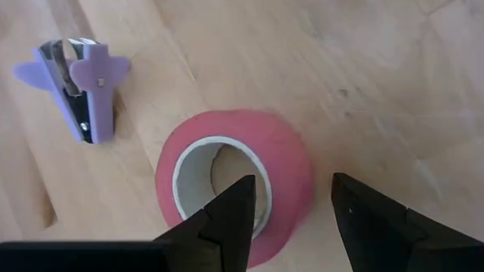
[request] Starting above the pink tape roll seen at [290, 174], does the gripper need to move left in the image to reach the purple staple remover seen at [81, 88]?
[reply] Yes
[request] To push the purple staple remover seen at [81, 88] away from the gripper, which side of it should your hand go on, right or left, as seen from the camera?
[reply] Right
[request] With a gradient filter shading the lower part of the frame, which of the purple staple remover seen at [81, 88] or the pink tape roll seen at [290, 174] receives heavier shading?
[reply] The pink tape roll
